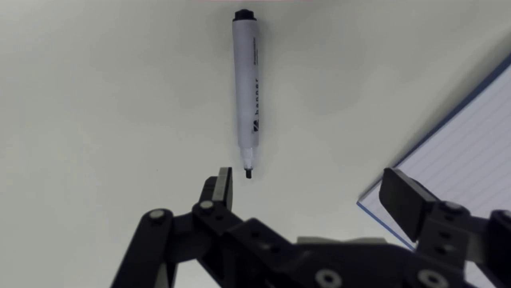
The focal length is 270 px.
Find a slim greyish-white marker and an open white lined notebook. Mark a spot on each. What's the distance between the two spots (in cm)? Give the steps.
Slim greyish-white marker: pixel (246, 83), depth ≈ 19.2 cm
Open white lined notebook: pixel (475, 148), depth ≈ 19.5 cm
Gap across the image ≈ 16.9 cm
Depth gap = 19.5 − 19.2 = 0.3 cm
Straight-line distance = √(gap across the image² + depth gap²) = √(16.9² + 0.3²) = 16.9 cm
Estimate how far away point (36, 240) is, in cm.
26.3
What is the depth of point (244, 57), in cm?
18.7
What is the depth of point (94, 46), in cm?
21.5
